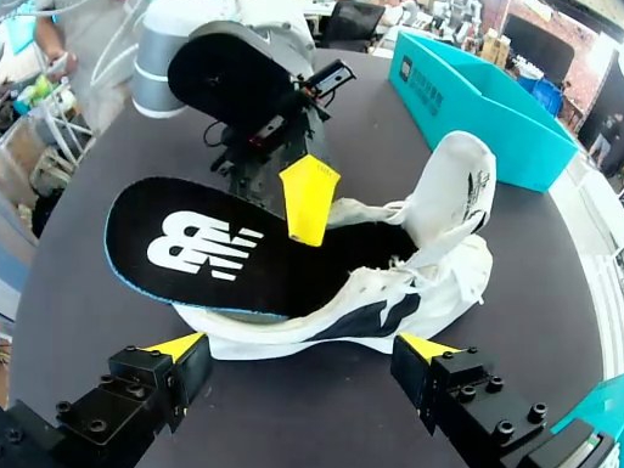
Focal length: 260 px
Between the spot at (423, 60) and the spot at (447, 218), what's the distance? I need it in mm. Digits only.
=> 398
Between the spot at (422, 198) and the spot at (189, 415), what's the distance? I need it in mm. Digits only.
=> 253
Between the spot at (499, 230) and the spot at (273, 103), what's the distance? I need it in mm. Digits only.
=> 343
Camera distance of the spot at (422, 198)? I need it in mm. Digits only.
=> 154
Which is closer to the camera if you compare the spot at (337, 419) and the spot at (499, 230)?
=> spot at (337, 419)
Tell me how far into the scene the spot at (273, 103) sits, measured from the camera. I need it in mm. Digits only.
=> 157
The spot at (447, 218) is how far from the camera? I need it in mm. Digits only.
=> 137
At what distance from the camera does the spot at (423, 60) appear? I need it in mm. Digits only.
=> 355
